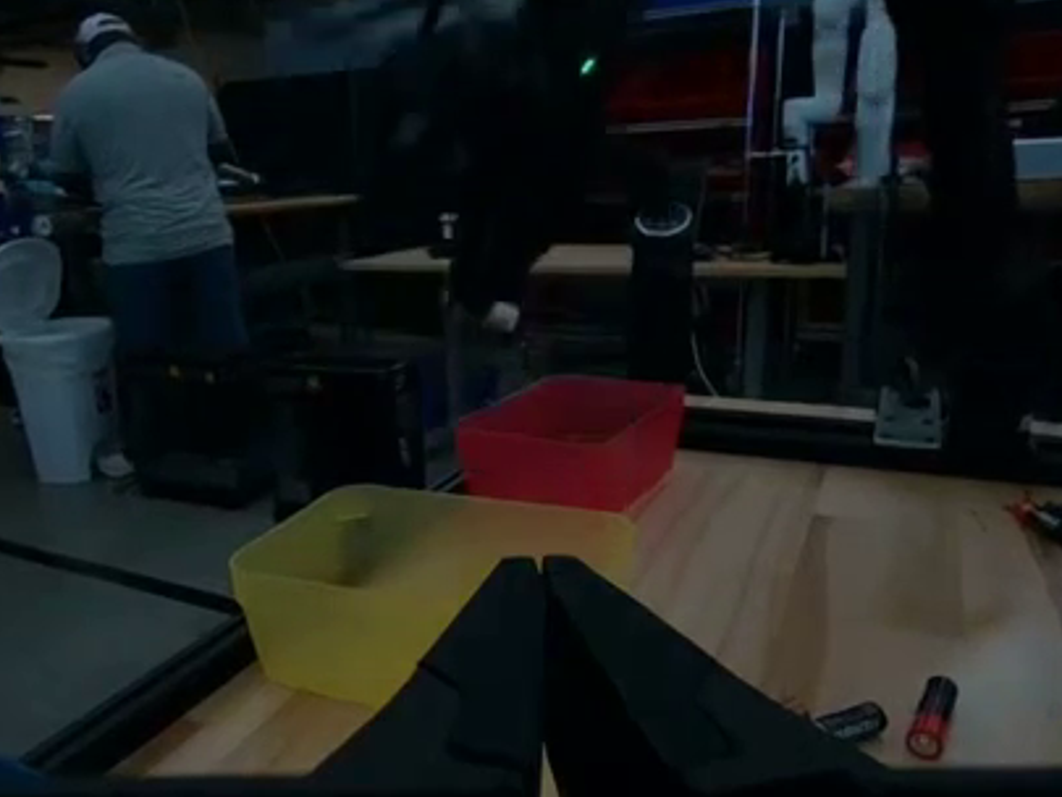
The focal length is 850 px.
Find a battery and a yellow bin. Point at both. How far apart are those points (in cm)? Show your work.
Battery: pixel (926, 735), depth ≈ 36.3 cm
Yellow bin: pixel (415, 544), depth ≈ 49.3 cm
Difference in the image plane ≈ 23.8 cm
Depth difference = 49.3 - 36.3 = 13.0 cm
Distance = √(difference in the image plane² + depth difference²) = √(23.8² + 13.0²) = 27.1 cm
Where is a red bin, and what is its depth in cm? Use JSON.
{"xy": [531, 449], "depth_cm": 61.0}
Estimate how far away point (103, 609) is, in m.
2.226
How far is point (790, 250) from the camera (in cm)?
273.2
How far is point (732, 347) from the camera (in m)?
3.155
